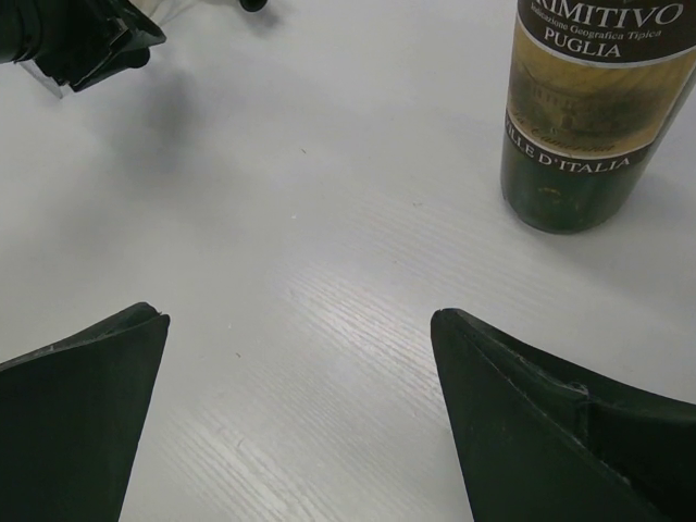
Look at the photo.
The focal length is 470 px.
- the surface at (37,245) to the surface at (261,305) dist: 24.2 cm.
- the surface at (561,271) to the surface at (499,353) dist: 21.2 cm.
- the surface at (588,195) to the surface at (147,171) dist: 34.8 cm.
